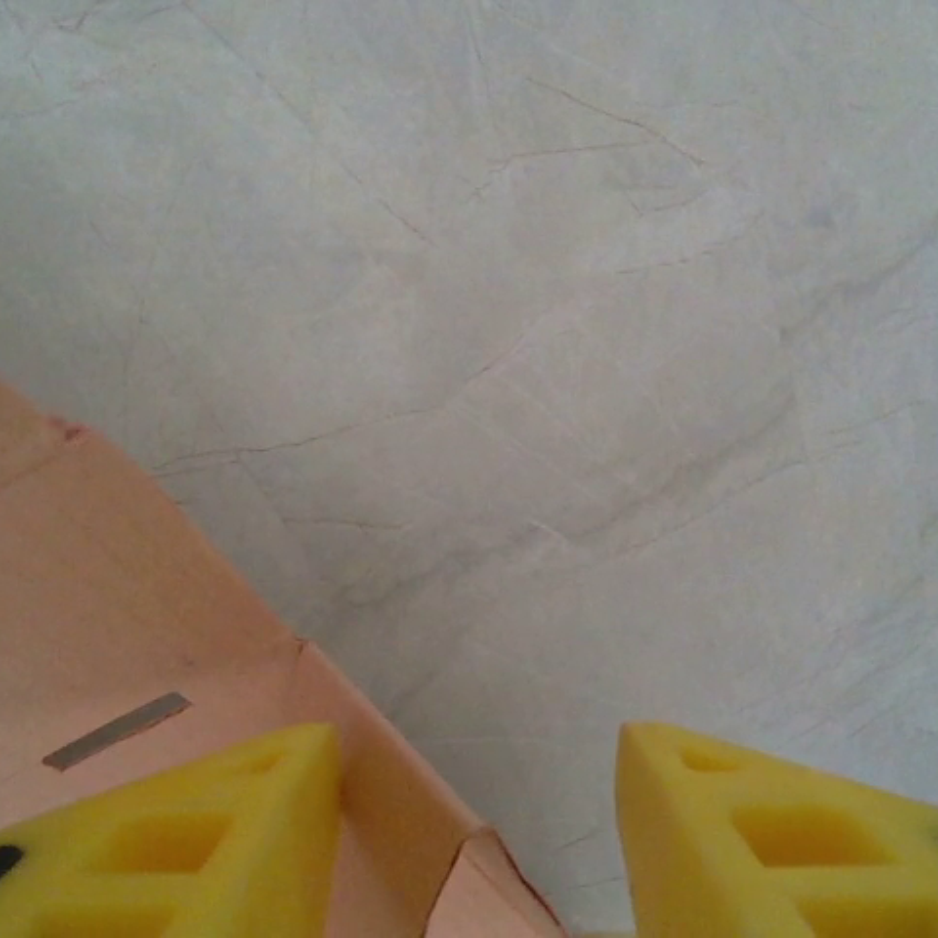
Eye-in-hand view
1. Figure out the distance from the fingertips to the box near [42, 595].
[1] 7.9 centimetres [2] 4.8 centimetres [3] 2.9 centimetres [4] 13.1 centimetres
1
